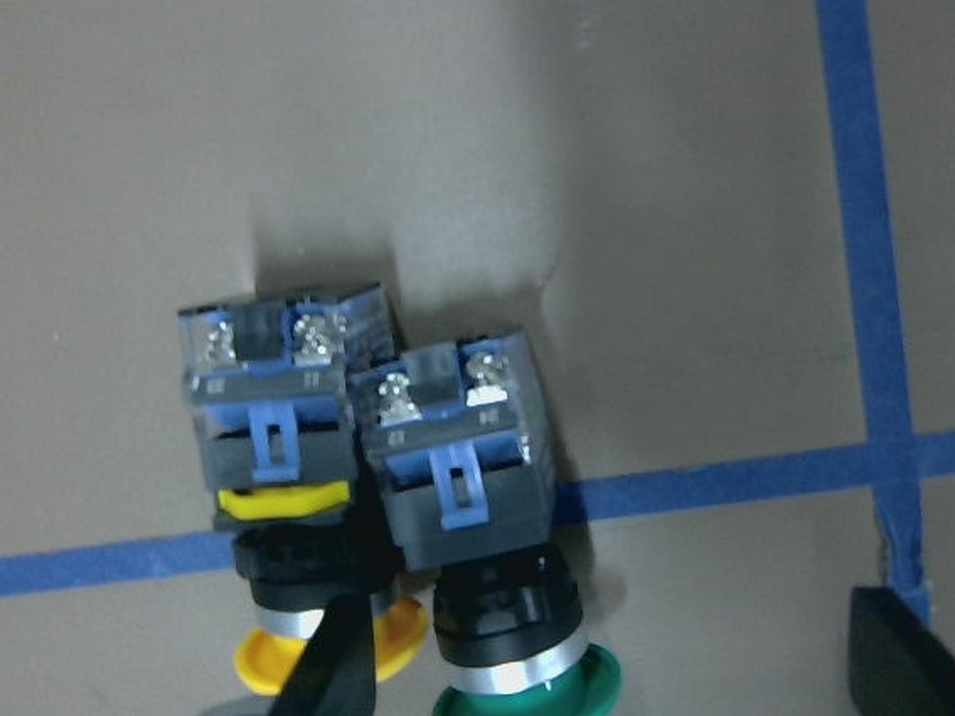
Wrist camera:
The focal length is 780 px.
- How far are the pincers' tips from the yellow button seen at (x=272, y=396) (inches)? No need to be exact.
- 3 in.
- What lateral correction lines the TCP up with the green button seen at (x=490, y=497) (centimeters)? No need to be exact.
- Just about 2 cm to the left.
